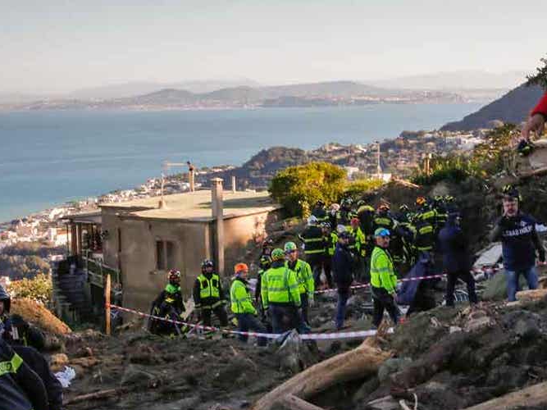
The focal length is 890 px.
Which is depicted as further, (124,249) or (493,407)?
(124,249)

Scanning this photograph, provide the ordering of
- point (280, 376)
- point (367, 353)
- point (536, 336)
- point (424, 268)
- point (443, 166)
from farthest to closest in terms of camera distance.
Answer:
point (443, 166)
point (424, 268)
point (280, 376)
point (367, 353)
point (536, 336)

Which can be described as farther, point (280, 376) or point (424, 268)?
point (424, 268)

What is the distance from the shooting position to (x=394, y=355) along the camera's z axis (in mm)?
9027

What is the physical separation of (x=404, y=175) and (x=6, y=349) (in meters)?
41.2

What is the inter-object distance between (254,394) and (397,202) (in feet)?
83.3

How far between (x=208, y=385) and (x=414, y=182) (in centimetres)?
2714

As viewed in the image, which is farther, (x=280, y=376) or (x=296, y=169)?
(x=296, y=169)

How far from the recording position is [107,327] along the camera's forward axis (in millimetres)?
20726

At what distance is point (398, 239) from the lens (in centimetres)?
2176

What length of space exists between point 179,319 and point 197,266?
63.3ft

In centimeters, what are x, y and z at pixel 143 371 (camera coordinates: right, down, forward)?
(-176, 224, 1221)

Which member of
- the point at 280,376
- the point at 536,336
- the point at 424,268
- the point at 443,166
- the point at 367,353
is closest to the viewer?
the point at 536,336

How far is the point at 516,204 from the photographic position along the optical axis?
12.7 meters

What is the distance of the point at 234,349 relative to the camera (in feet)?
43.3

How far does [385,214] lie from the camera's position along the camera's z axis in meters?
20.0

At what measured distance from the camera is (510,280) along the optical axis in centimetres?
1276

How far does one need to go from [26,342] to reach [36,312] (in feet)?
27.3

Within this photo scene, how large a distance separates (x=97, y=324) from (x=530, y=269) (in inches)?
1041

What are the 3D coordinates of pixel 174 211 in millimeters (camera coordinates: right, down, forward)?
(-4309, 300, 39065)

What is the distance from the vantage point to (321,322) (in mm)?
19083

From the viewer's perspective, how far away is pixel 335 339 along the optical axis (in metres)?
12.6

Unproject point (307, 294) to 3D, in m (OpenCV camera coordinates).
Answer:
(0.64, 1.70, 16.86)
